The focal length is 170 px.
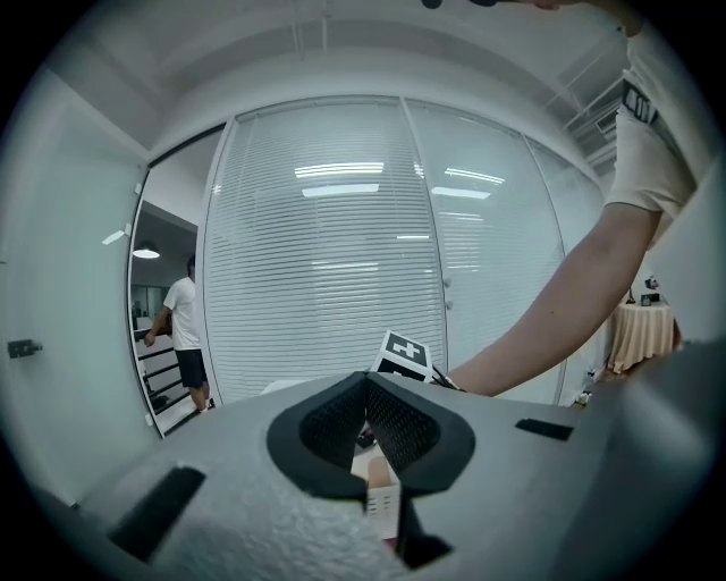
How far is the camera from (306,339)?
2.168 ft

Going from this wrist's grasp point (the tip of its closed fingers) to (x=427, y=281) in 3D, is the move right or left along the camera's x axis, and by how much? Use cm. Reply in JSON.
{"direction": "right", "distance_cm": 26.5}

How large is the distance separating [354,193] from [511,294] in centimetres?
93.7

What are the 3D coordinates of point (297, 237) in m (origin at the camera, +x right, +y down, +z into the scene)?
(-0.276, -0.217, 0.679)

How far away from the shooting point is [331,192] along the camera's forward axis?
70.0 cm

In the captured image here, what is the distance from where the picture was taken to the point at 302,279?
2.206 ft

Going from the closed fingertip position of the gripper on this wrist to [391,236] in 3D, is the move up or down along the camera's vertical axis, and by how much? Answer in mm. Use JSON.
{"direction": "up", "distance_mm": 278}

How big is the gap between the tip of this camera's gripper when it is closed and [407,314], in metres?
0.613

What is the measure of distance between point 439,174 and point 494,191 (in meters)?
0.366

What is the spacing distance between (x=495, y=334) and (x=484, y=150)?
1138 millimetres

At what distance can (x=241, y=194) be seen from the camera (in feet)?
2.180

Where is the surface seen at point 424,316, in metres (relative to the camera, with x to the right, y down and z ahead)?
(0.262, 0.115, 0.698)

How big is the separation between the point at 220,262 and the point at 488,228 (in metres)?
1.315

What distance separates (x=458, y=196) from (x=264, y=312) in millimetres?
1061

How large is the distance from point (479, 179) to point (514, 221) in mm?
320

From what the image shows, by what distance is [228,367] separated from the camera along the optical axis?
62.3 centimetres

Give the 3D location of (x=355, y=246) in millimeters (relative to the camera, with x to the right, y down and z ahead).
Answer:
(-31, -175, 694)

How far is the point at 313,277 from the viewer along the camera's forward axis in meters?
0.676

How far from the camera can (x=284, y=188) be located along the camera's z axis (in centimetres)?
68.4

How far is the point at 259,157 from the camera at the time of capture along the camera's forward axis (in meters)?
0.681

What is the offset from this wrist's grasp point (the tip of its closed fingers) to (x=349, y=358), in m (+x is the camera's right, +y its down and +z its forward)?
(-0.062, 0.229, 0.560)

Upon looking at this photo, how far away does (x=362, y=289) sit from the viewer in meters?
0.687
